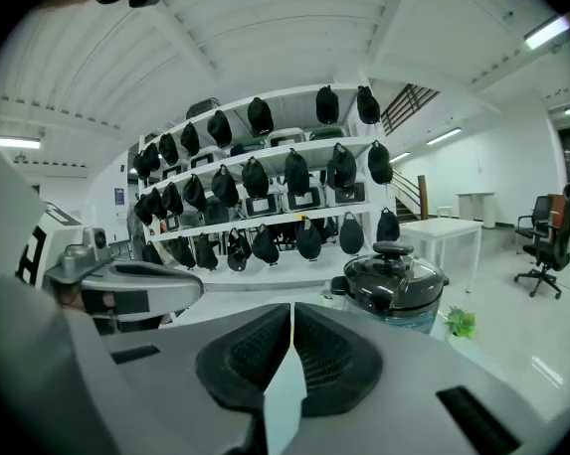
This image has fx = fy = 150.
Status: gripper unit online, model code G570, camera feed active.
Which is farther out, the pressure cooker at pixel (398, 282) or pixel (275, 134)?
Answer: pixel (275, 134)
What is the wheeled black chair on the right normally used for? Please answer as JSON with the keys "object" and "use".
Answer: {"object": "wheeled black chair", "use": "sitting, usually at a desk or table"}
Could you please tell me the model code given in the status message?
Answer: The model code is G570.
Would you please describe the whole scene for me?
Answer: This is a wide, fisheye-style view of a bright white indoor space with tall shelves holding cases and rows of hanging black bags. A dark pot-like appliance with a lid and a small green plant are near the gripper. To the right there are a white table, office chairs and a staircase.
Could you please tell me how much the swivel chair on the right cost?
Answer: I'm sorry, but the photo can't tell me what the chair cost.
